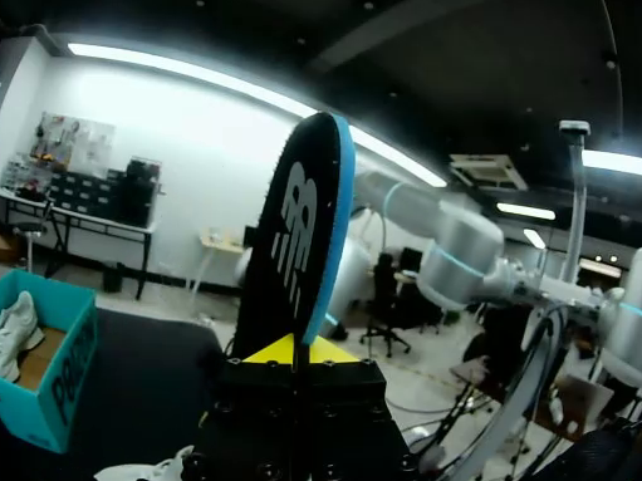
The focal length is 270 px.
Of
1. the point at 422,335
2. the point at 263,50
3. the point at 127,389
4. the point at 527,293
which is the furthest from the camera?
the point at 422,335

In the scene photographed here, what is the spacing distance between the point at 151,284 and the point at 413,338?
3.503m

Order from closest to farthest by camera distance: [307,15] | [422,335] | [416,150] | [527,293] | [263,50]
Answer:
1. [527,293]
2. [307,15]
3. [263,50]
4. [422,335]
5. [416,150]

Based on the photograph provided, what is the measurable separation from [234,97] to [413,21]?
221.5cm

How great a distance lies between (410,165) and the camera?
153.40 inches

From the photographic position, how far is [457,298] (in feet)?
1.395

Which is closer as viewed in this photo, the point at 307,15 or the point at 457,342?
the point at 307,15

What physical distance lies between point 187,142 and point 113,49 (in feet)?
4.807

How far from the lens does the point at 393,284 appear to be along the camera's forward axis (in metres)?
3.292

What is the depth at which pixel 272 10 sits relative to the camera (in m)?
1.953

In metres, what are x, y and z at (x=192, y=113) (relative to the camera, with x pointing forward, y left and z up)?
(2.523, 1.445, 1.451)

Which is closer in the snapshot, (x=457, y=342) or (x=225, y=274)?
(x=225, y=274)

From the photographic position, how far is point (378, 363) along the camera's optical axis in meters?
2.499

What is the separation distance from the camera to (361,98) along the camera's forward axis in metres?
3.280

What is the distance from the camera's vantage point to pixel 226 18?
2.066 metres

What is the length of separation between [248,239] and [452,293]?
2658mm

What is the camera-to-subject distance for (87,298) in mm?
458

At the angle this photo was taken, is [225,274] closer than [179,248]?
No

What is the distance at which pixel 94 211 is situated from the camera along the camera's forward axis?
1.876 metres

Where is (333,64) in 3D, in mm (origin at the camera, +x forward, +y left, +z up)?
(2438, -167, 1912)

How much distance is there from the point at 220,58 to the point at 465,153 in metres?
3.634

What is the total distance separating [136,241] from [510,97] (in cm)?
470.0

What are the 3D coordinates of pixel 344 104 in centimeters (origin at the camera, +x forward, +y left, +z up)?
(317.7, -33.7, 178.6)
